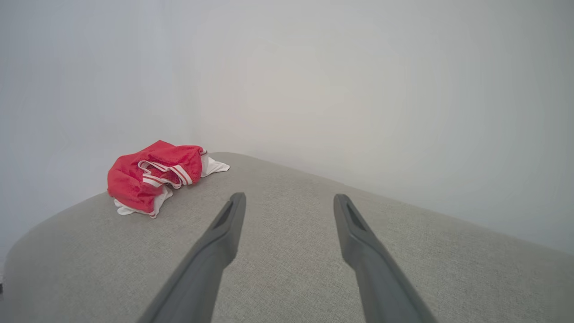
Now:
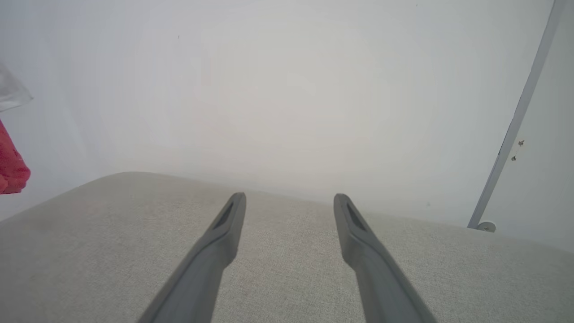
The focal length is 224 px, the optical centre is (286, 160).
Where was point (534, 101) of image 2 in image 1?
out of view
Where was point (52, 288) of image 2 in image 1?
[176, 259]
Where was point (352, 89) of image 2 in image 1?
[499, 80]
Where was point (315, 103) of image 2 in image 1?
[441, 95]
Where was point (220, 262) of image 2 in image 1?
on the gripper
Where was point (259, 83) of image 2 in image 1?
[372, 69]
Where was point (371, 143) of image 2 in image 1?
[512, 150]
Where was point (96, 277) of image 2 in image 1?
hidden
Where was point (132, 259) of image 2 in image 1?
[247, 244]
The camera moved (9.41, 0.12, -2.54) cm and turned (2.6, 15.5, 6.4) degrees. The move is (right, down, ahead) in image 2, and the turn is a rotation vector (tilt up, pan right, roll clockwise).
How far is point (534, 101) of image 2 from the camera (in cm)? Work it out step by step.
In image 1: out of view, so can't triangulate
Estimated depth ≈ 44.7 cm
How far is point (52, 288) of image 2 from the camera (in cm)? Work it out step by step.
In image 1: (176, 259)
Lens distortion: too large to triangulate
Estimated depth ≈ 26.5 cm
